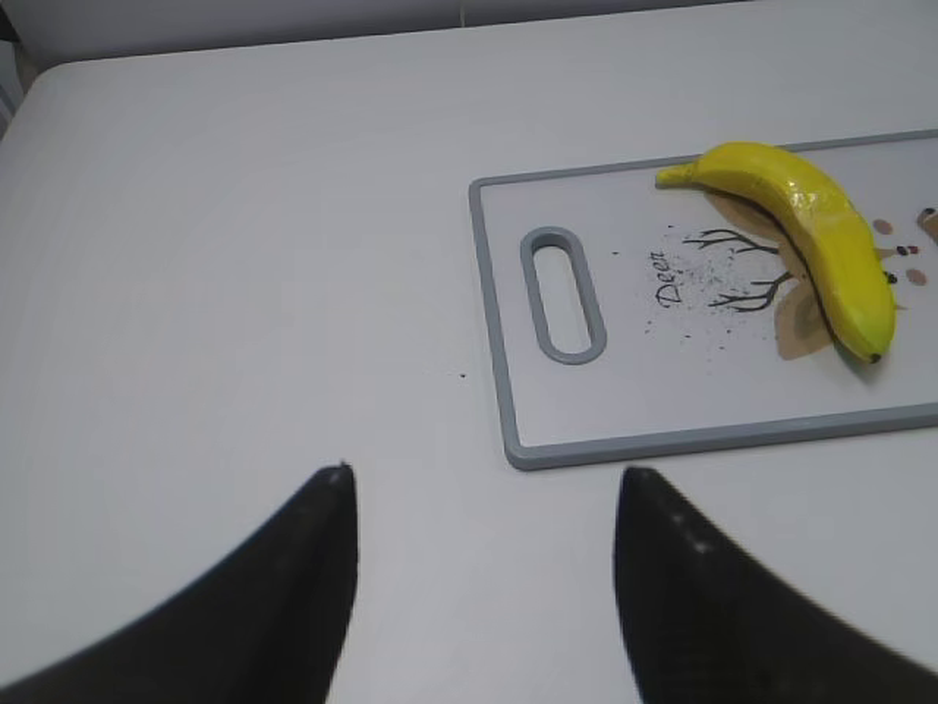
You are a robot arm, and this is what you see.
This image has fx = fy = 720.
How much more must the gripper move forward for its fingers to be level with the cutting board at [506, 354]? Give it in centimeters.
28.7 cm
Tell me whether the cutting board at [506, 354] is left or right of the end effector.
right
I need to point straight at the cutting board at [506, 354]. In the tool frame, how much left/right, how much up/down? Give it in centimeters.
right by 1.5 cm; down by 8.7 cm
